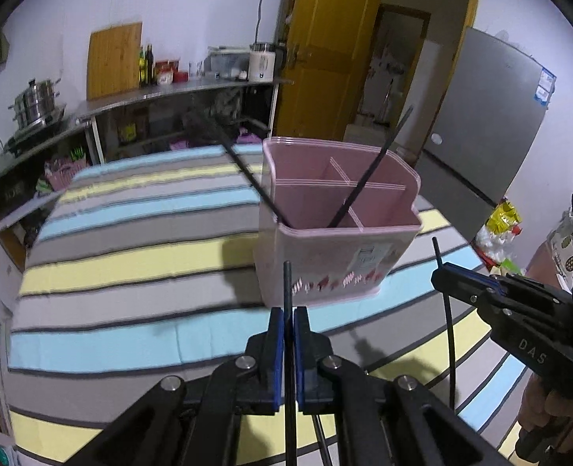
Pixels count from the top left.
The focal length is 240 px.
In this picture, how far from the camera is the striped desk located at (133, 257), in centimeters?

25.3 cm from the camera.

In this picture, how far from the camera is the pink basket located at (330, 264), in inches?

It's roughly 8.2 in from the lens.

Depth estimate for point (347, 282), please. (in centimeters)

Around 24.2 cm.

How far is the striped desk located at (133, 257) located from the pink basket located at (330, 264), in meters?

Looks like 0.230 m.

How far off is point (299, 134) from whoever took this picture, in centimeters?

The camera is 174.2 cm from point (299, 134).

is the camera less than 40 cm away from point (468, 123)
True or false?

False.

